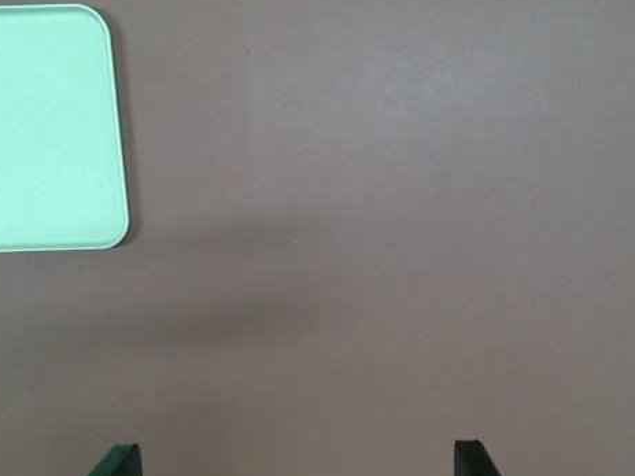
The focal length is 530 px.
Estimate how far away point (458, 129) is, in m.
0.60
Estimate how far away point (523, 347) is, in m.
0.65
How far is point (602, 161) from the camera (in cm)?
60.7
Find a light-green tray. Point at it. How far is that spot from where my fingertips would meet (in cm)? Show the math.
Where the fingertips would meet: at (298, 449), depth ≈ 16.4 cm
Light-green tray: at (8, 157), depth ≈ 59.7 cm
Ahead = object depth - fingertip depth = 59.7 - 16.4 = 43.3 cm
Right of the fingertips ≈ -35.8 cm
Down from the fingertips ≈ -17.2 cm
Distance = √(ahead² + right² + down²) = √(43.3² + (-35.8)² + (-17.2)²) = 58.8 cm
